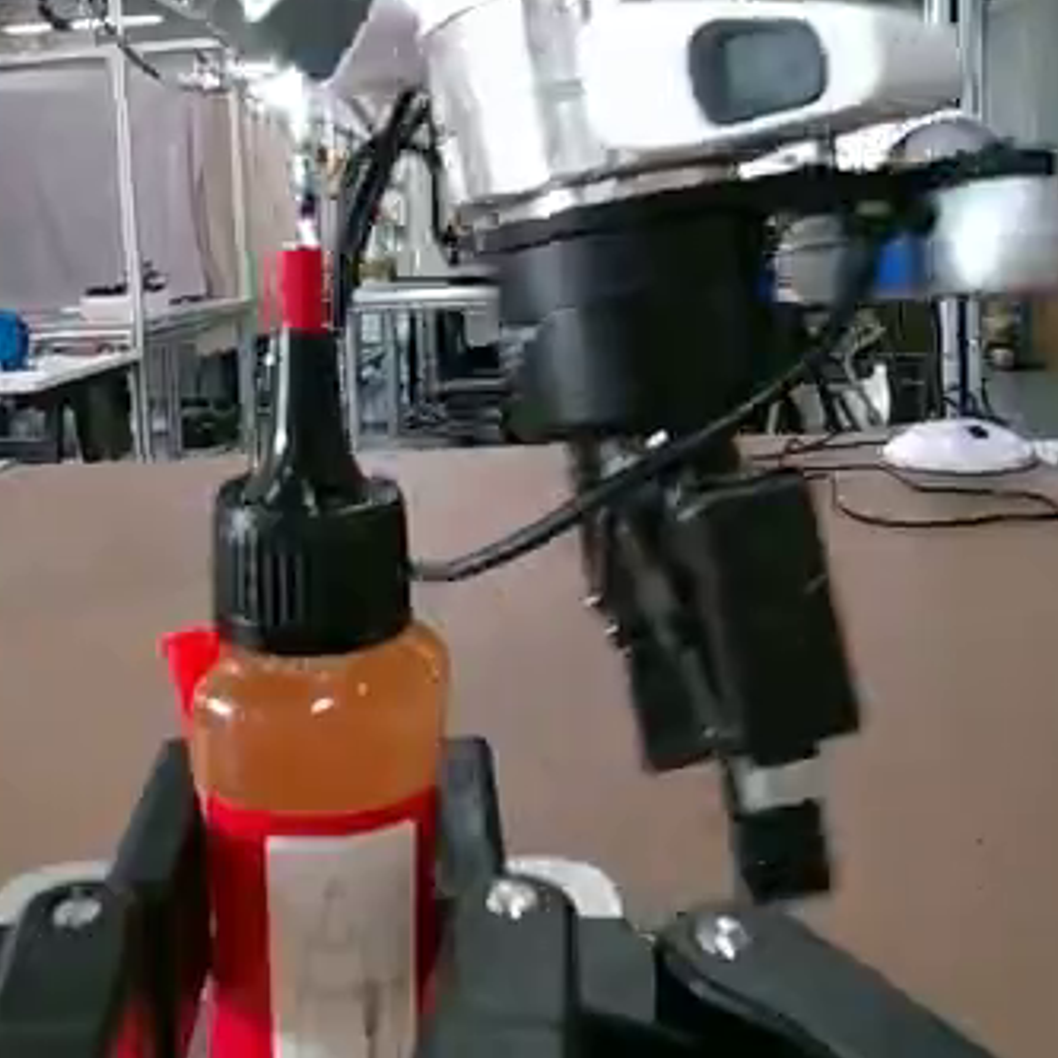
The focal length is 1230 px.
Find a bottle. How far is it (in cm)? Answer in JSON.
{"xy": [316, 719], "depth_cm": 12.1}
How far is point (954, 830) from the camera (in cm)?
49.3
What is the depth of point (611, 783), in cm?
55.1
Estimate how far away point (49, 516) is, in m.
1.177
